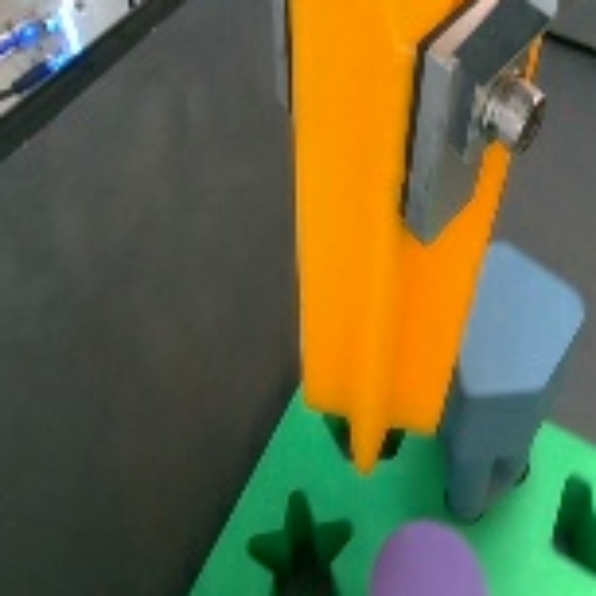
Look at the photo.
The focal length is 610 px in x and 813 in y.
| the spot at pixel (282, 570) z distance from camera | 349 mm. |
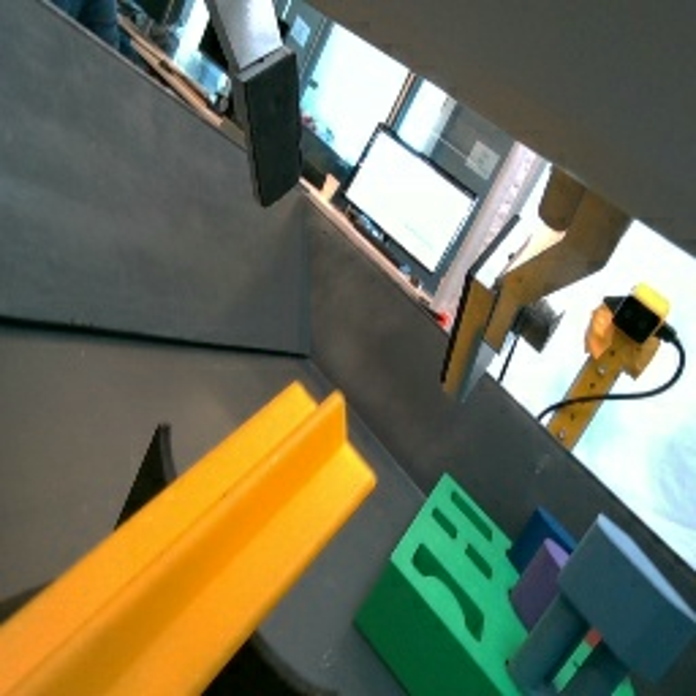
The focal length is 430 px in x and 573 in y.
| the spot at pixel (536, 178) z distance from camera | 2167 mm. |
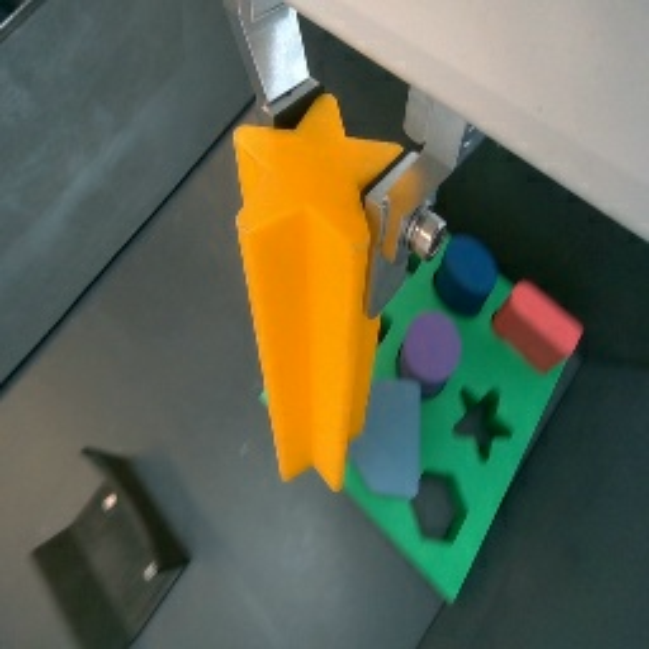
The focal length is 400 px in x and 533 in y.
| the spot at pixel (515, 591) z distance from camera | 349 mm. |
